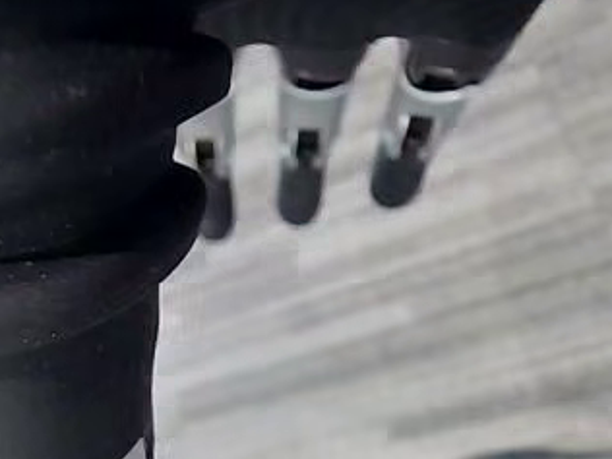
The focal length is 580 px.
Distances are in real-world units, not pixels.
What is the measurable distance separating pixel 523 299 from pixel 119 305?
0.483 metres

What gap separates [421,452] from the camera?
0.491m

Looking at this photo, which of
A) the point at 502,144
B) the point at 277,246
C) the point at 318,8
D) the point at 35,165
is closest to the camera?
the point at 35,165

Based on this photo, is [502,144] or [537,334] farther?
[502,144]

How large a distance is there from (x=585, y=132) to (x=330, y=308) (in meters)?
0.261

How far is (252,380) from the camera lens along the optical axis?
0.556 metres

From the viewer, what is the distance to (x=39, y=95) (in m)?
0.048

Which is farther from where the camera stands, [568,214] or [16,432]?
[568,214]

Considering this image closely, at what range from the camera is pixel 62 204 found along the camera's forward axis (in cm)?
5.5

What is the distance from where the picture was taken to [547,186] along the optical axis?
20.42 inches

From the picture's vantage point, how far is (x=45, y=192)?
0.173 ft

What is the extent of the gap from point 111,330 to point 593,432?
1.572 ft

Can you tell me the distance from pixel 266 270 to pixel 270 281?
1.3 cm

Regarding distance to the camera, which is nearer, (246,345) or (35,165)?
(35,165)

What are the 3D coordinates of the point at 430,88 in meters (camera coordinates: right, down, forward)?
(0.030, -0.034, 0.148)

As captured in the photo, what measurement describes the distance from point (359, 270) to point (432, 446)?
0.544ft

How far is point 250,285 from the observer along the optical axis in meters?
0.584

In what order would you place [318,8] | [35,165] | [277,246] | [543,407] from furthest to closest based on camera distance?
[277,246] > [543,407] > [318,8] > [35,165]

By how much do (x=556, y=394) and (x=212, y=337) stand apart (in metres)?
0.311

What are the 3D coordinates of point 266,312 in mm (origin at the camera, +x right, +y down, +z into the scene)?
(-40, 82, 571)

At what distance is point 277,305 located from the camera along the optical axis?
0.569m

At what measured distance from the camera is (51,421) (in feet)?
0.217

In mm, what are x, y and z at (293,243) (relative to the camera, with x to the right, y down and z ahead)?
(-13, 14, 581)
